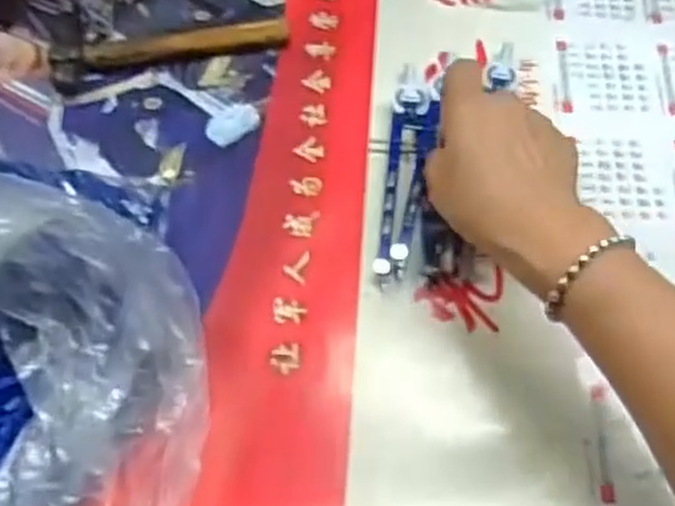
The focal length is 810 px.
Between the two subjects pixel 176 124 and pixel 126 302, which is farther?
pixel 176 124

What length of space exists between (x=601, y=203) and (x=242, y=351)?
231 mm

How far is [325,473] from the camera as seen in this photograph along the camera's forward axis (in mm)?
421

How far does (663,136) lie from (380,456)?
27.4cm

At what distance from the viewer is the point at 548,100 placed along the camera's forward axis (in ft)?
1.717

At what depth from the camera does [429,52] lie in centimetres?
54.2

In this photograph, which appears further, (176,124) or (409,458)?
(176,124)

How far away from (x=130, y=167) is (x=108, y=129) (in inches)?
1.43

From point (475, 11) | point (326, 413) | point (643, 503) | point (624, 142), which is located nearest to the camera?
point (643, 503)

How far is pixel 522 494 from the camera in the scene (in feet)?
1.343

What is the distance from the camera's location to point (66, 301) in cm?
43.2

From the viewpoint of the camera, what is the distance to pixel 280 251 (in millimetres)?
483

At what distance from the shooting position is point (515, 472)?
16.40 inches

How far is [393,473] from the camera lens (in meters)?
0.419

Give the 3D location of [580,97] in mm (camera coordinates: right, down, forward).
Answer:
(163, -104, 524)

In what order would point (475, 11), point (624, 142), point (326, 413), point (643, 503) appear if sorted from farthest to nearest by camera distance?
point (475, 11) > point (624, 142) > point (326, 413) > point (643, 503)

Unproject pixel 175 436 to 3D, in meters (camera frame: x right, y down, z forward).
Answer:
(-0.073, 0.083, 0.393)

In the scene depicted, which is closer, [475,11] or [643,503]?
[643,503]

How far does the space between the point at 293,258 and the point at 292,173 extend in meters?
0.060

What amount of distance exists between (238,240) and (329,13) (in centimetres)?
18.9

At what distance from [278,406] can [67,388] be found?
10.4cm

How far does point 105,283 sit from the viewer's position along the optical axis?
43.4cm

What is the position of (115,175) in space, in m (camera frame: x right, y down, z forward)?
(-0.134, -0.048, 0.508)
